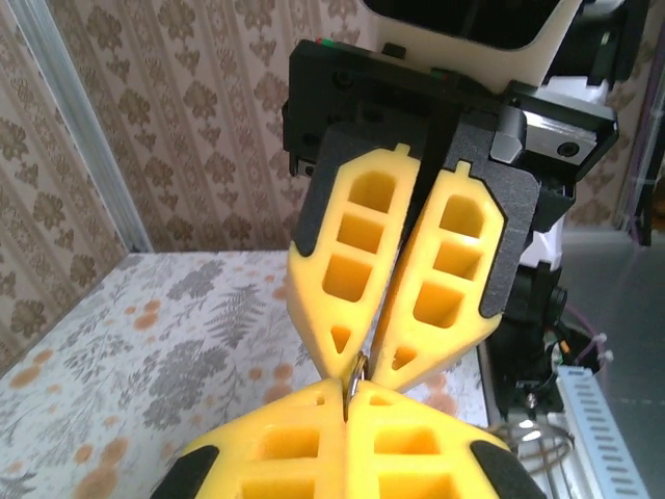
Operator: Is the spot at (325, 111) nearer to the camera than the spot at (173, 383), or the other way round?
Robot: spot at (325, 111)
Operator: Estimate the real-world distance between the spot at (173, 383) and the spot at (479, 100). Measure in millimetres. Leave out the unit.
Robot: 570
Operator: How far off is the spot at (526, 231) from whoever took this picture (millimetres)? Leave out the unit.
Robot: 103
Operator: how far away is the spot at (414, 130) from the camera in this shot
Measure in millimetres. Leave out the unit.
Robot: 111
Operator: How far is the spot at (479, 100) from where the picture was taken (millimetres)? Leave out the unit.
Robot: 115
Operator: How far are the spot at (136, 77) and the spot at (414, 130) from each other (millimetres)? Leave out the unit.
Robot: 796
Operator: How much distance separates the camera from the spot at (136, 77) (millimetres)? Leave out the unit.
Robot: 743
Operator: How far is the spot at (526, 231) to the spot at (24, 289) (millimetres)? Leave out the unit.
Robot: 839
